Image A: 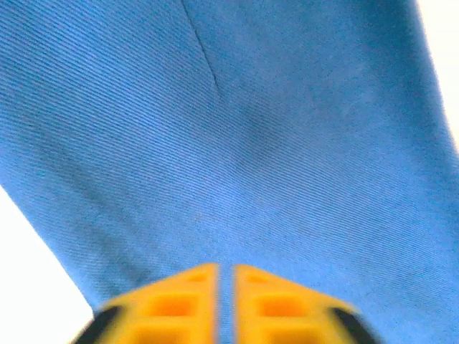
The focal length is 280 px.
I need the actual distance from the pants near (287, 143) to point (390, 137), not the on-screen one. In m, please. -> 0.064
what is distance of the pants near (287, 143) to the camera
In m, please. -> 0.143
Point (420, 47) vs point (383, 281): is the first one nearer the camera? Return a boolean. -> True
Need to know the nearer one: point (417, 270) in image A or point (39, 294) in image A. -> point (39, 294) in image A
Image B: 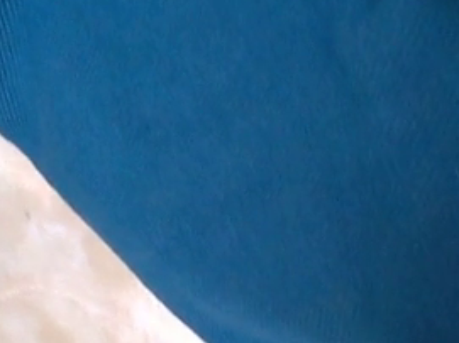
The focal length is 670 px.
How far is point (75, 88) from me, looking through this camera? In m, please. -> 0.153
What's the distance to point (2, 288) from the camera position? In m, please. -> 0.234
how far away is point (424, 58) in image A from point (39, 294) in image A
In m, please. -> 0.245
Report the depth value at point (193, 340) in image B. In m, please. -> 0.203
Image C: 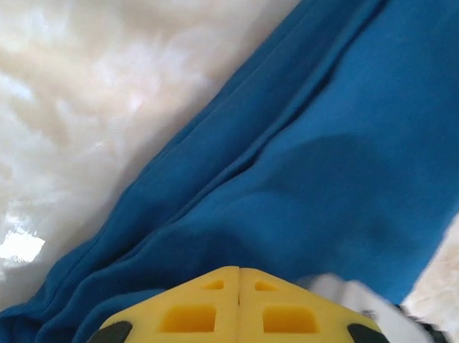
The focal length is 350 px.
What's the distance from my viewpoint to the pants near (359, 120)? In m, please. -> 0.219
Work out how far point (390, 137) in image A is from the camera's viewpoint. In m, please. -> 0.158
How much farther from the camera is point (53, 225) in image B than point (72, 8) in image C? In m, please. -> 0.074
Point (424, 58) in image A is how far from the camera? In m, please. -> 0.148
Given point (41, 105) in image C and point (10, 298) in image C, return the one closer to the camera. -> point (41, 105) in image C
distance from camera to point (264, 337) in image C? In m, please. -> 0.062
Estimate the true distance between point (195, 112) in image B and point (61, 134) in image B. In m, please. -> 0.037
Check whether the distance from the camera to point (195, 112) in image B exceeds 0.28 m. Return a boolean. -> False
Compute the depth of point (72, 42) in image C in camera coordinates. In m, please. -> 0.154
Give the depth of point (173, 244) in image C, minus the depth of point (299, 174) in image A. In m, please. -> 0.038
